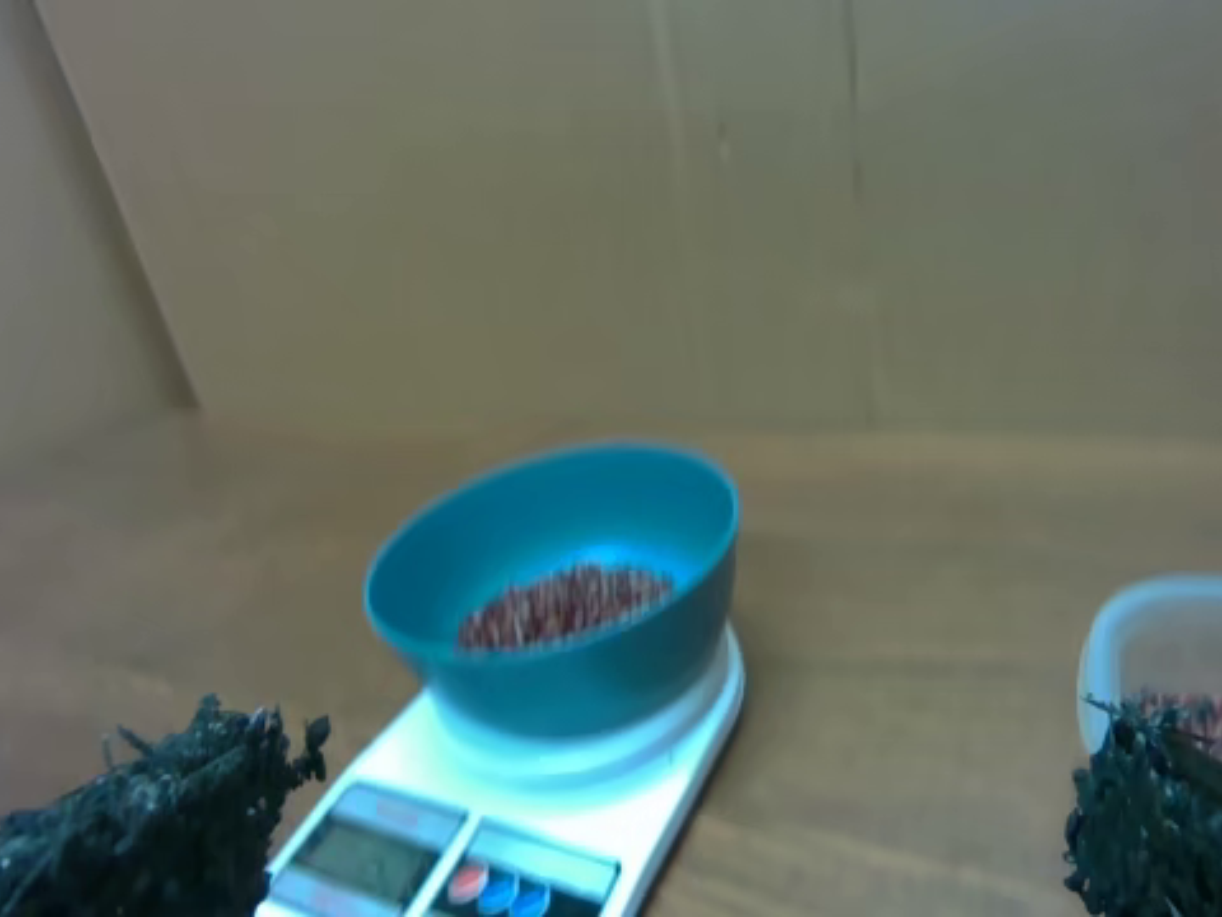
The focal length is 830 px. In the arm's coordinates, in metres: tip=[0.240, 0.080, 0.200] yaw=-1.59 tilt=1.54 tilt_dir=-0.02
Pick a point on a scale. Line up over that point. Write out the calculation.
Scale: at (490, 824)
Spot straight below the gripper: below the picture
Error right in the picture ≈ -0.114 m
Error up in the picture ≈ 0.163 m
Picture right, in the arm's axes = (cos(yaw), sin(yaw)) = (cos(-1.59), sin(-1.59)) = (-0.019, -1.000)
Picture up, in the arm's axes = (-sin(yaw), cos(yaw)) = (1.000, -0.019)
Move = error right * picture right + error up * picture up = -0.114 * (-0.019, -1.000) + 0.163 * (1.000, -0.019) = (0.165, 0.111) m
New position = tip + move = (0.240, 0.080) + (0.165, 0.111) = (0.405, 0.191) m
Length of the move = sqrt(0.165^2 + 0.111^2) = 0.199 m
Already lined up (within 0.02 m)? 0.199 >= 0.02, so no
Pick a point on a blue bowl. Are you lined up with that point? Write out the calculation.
Blue bowl: at (627, 500)
Spot straight below the gripper: below the picture
Error right in the picture ≈ -0.058 m
Error up in the picture ≈ 0.316 m
Picture right, in the arm's axes = (cos(yaw), sin(yaw)) = (cos(-1.59), sin(-1.59)) = (-0.019, -1.000)
Picture up, in the arm's axes = (-sin(yaw), cos(yaw)) = (1.000, -0.019)
Move = error right * picture right + error up * picture up = -0.058 * (-0.019, -1.000) + 0.316 * (1.000, -0.019) = (0.317, 0.052) m
New position = tip + move = (0.240, 0.080) + (0.317, 0.052) = (0.557, 0.132) m
Length of the move = sqrt(0.317^2 + 0.052^2) = 0.321 m
Lined up (within 0.02 m)? 0.321 >= 0.02, so no
